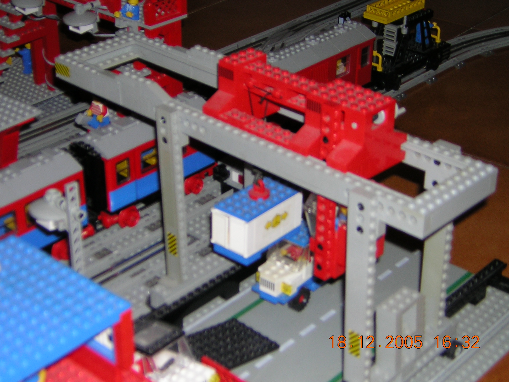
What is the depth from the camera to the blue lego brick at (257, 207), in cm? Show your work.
Opposite edges: (214, 207), (297, 191)
Actual size across the line of sight ≈ 6.3 cm
Size in pixels = √((297 - 214)² + (207 - 191)²) = 85 px
Focal length ≈ 970 px
Distance = focal length × actual size / size in pixels = 970 × 6.3 / 85 = 71.9 cm
